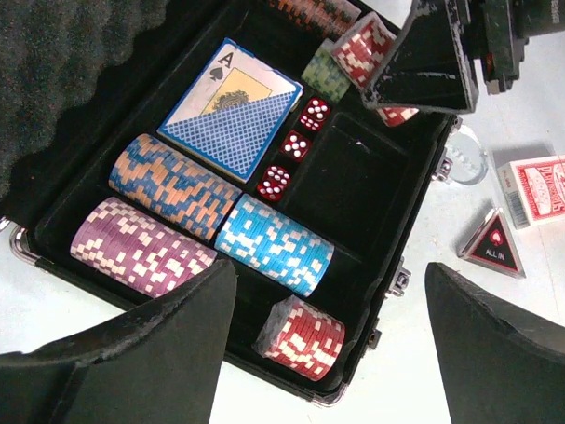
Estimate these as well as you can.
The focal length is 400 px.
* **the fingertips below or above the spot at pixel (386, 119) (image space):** below
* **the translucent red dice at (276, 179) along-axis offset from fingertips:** 11.8 centimetres
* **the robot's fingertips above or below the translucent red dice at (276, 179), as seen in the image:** below
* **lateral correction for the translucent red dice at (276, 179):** left
